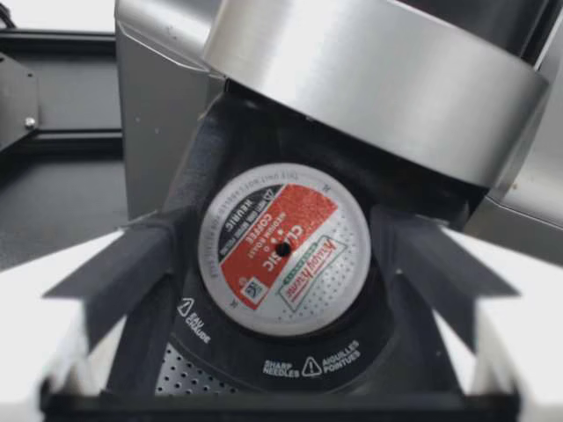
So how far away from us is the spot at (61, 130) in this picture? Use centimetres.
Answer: Roughly 54.1 centimetres from the viewpoint.
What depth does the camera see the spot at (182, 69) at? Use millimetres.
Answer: Looks like 228 millimetres.
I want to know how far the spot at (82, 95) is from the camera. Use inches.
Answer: 23.3 inches, roughly.
